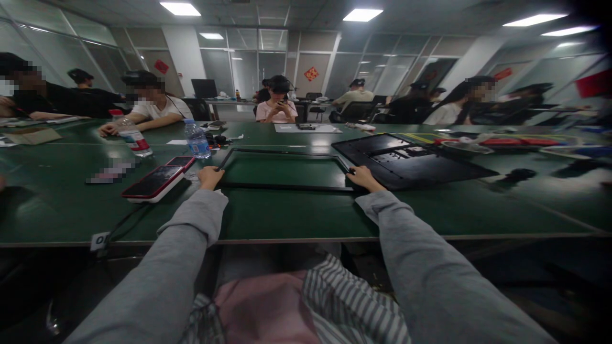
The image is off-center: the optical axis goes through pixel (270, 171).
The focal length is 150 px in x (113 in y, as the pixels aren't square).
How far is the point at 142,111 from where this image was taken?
4.100ft

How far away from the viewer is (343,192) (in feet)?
1.422

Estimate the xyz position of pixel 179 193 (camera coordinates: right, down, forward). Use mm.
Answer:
(-263, 83, 427)

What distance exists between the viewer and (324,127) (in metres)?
1.172

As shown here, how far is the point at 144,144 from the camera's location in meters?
0.650

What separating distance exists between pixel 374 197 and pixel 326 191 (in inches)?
4.61

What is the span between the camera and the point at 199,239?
0.264 m

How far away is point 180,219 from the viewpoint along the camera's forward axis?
272 mm

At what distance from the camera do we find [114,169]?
479 mm

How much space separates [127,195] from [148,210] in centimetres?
8.5

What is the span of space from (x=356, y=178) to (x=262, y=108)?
4.766 feet

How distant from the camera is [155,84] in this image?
3.805ft

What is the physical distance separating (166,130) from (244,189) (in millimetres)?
1114

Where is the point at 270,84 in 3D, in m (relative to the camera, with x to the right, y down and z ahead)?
(0.004, -1.074, 1.385)

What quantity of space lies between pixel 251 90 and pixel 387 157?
7.985 metres

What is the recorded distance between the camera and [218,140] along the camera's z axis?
0.811 m

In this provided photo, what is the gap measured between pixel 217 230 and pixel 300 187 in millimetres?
272

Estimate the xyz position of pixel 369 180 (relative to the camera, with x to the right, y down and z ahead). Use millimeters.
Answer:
(292, 36, 437)
